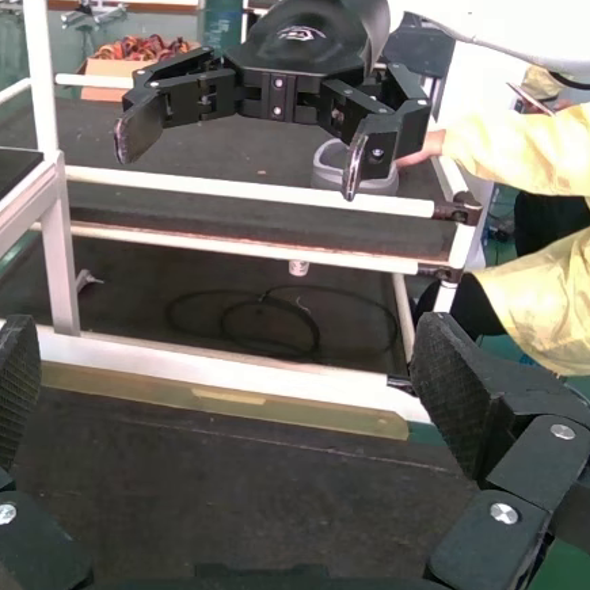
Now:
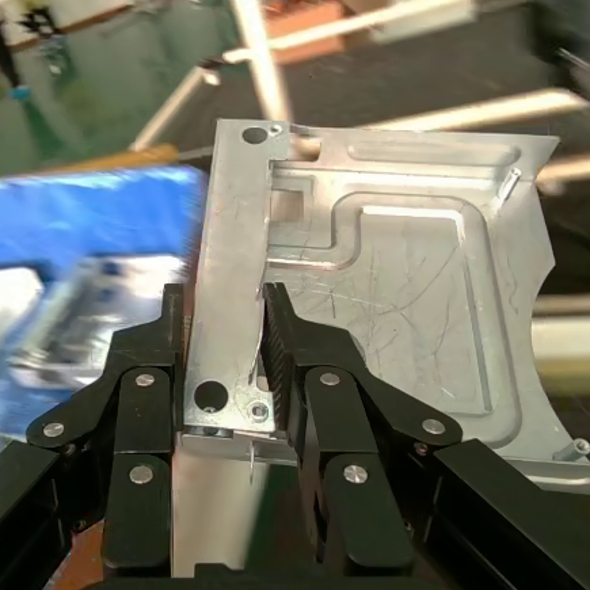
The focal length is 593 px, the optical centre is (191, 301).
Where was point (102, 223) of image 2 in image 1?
out of view
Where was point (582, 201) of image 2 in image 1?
[320, 289]
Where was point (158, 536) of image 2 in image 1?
on the gripper
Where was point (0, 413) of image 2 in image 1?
out of view
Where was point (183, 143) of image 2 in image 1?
out of view
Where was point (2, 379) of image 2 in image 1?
out of view
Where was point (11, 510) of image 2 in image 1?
on the gripper
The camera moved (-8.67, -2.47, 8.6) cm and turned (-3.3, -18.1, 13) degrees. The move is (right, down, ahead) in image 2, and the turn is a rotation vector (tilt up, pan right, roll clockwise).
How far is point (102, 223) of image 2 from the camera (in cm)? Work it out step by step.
Match in image 1: out of view, so can't triangulate
Depth: about 44.6 cm
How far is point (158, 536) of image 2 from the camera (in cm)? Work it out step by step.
Match in image 1: it moves with the camera, so can't triangulate
Depth: about 8.3 cm
